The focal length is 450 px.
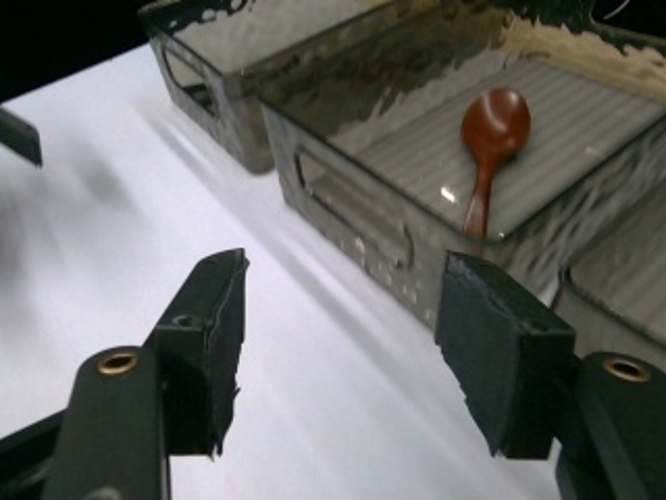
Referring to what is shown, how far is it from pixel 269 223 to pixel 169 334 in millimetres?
213

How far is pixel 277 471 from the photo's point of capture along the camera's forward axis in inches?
7.20

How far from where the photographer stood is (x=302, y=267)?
0.253m

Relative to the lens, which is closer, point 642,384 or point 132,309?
point 642,384

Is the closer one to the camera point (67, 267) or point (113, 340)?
point (113, 340)

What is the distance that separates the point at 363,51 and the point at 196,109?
136 millimetres

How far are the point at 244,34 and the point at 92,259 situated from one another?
252 millimetres

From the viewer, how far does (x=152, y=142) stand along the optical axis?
35.6 cm

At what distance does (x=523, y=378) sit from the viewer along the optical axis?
0.241 feet

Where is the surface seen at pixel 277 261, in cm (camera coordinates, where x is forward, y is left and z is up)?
(25.8, 3.2, -0.7)

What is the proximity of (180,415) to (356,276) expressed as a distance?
6.98 inches

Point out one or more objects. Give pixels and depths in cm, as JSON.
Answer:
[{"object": "glossy reddish-brown wooden-looking spoon", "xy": [485, 146], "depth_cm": 28.4}]

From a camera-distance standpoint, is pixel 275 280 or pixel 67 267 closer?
pixel 275 280

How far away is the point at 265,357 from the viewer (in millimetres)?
218

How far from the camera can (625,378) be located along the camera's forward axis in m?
0.068

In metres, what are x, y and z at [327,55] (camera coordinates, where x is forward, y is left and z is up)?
(0.281, 0.004, 0.121)

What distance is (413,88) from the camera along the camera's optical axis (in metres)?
0.319

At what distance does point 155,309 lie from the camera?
9.64 inches
